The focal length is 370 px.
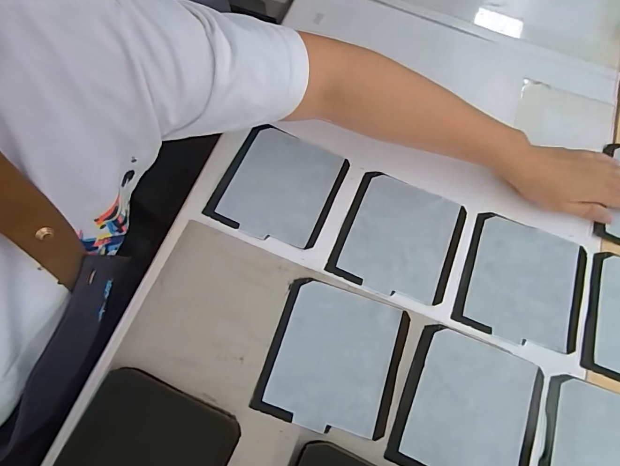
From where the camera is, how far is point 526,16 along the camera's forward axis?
0.538m

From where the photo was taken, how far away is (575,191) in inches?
16.08

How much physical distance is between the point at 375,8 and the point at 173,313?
0.479 m

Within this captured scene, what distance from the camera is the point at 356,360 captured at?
368 millimetres

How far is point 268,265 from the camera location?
0.397 metres

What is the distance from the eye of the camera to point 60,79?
202mm

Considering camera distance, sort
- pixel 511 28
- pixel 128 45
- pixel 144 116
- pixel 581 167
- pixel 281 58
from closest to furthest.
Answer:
pixel 128 45 < pixel 144 116 < pixel 281 58 < pixel 581 167 < pixel 511 28

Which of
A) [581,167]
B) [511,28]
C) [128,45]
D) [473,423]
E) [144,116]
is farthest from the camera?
[511,28]

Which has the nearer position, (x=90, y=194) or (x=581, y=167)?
(x=90, y=194)

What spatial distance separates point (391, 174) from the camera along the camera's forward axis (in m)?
0.440

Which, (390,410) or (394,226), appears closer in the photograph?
(390,410)

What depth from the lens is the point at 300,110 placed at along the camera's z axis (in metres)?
0.358

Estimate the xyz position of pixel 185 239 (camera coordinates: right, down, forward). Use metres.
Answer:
(-0.133, 0.007, 0.397)

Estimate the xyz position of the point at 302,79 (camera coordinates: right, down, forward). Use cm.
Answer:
(-0.6, -12.5, 30.1)

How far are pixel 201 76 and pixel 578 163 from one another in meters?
0.408

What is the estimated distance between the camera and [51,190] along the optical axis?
0.749ft

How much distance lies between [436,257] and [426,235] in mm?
26

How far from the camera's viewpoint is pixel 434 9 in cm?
52.1

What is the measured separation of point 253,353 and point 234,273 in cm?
8.3

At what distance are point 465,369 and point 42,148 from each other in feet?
1.282

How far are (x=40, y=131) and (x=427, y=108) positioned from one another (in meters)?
0.309

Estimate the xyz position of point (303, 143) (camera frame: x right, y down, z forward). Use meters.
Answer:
(-0.008, -0.107, 0.442)

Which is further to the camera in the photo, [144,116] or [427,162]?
[427,162]
